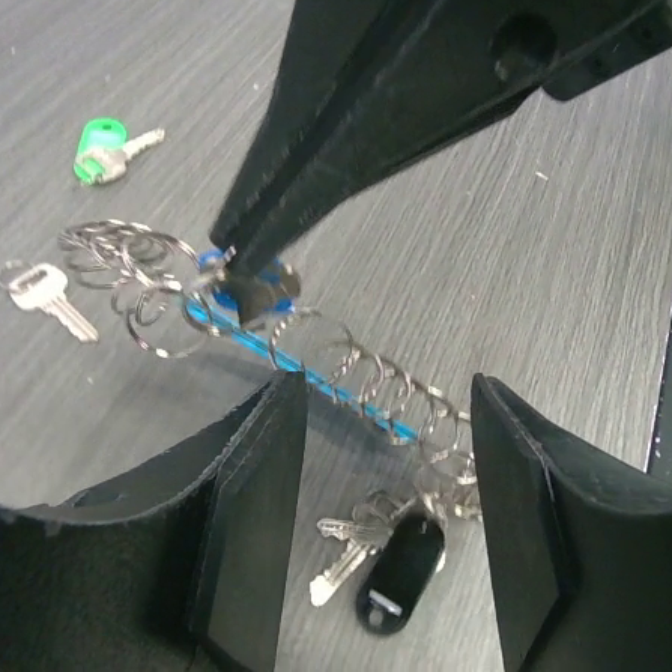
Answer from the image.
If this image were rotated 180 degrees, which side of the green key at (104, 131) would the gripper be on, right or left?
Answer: left
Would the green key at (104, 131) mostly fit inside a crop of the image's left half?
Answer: yes
